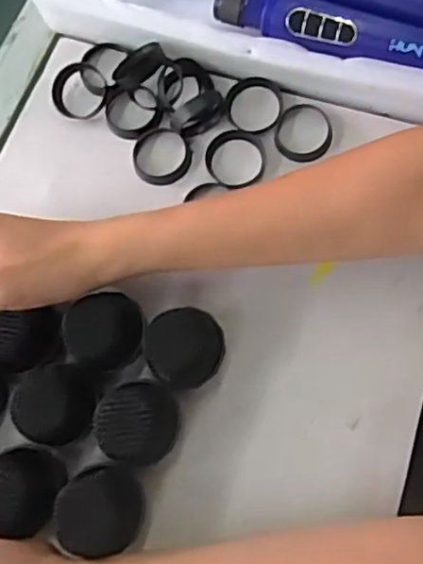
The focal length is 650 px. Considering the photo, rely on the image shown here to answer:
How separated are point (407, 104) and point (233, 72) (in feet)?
0.439

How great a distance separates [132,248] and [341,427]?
0.173 m

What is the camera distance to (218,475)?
1.401 ft

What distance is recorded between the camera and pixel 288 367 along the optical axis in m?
0.444

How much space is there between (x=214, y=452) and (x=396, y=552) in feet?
0.421

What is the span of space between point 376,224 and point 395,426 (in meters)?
0.131

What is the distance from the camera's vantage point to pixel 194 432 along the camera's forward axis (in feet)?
1.443

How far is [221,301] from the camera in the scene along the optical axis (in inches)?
18.03

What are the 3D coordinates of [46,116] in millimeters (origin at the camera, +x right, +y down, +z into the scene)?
(-125, -127, 496)

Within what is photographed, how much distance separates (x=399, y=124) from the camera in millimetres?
454

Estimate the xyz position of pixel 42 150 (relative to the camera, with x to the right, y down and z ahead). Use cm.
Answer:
(-12.7, -10.0, 49.4)

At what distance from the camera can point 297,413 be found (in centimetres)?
43.4

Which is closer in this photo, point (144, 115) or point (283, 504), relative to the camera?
point (283, 504)

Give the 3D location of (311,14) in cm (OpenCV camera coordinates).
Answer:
(7.0, -18.9, 43.2)

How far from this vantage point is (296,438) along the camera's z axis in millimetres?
428

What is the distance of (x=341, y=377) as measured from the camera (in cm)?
43.6

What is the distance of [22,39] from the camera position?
1.729 ft

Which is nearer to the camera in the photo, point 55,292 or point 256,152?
point 55,292

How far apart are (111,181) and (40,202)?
0.179 ft

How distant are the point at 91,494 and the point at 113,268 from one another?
0.124 m
